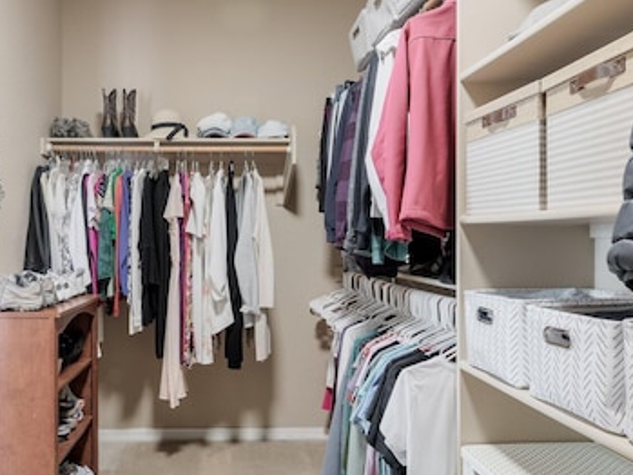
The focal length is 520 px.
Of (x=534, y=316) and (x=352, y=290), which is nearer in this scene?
(x=534, y=316)

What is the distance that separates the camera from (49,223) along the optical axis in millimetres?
2467

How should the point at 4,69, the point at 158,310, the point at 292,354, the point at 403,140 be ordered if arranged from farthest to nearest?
the point at 292,354
the point at 158,310
the point at 4,69
the point at 403,140

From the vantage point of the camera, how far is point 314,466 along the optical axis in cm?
281

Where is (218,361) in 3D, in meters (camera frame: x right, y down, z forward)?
(-0.61, 0.76, 3.13)

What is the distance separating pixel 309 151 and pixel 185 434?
1.88m

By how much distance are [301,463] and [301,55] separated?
2378 mm

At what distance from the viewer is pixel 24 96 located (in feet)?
7.85

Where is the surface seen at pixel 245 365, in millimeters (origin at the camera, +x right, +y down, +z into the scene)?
(-450, 785, 3160)

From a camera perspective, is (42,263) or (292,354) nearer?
(42,263)

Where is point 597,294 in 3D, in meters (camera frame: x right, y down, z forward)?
(0.74, 0.15, 1.50)

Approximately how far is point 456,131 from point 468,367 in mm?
662

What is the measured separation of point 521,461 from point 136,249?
1.91 m

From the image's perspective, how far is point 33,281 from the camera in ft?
6.24

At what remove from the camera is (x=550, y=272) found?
156 centimetres

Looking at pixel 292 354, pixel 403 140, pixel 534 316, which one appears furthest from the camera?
pixel 292 354

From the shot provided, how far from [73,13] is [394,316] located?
259cm

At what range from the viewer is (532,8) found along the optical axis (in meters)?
1.52

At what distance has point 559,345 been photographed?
1081mm

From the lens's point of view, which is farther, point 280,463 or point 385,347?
point 280,463

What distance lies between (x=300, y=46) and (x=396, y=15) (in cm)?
128

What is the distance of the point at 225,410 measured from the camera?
10.3 feet

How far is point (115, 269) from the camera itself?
2.54m
